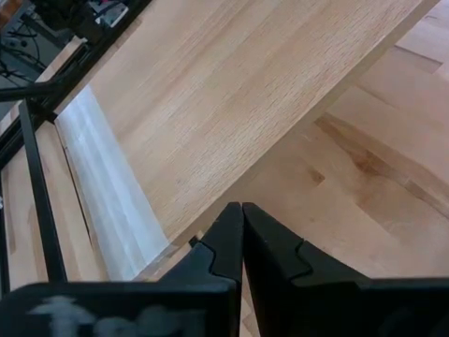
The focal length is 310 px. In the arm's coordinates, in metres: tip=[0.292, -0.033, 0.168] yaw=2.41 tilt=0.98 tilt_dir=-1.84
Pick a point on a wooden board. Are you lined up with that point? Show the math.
Wooden board: pixel (229, 70)
Going straight down, the gripper lands at: (355, 279)
Gap right in the picture ≈ -0.024 m
Gap up in the picture ≈ 0.110 m
Picture right, in the arm's axes = (cos(yaw), sin(yaw)) = (cos(2.41), sin(2.41)) = (-0.744, 0.668)
Picture up, in the arm's axes = (-sin(yaw), cos(yaw)) = (-0.668, -0.744)
Move = gap right * picture right + gap up * picture up = -0.024 * (-0.744, 0.668) + 0.110 * (-0.668, -0.744) = (-0.056, -0.098) m
New position = tip + move = (0.292, -0.033) + (-0.056, -0.098) = (0.236, -0.131) m
Length of the move = sqrt((-0.056)^2 + (-0.098)^2) = 0.113 m
Lined up (within 0.02 m)? 0.113 >= 0.02, so no
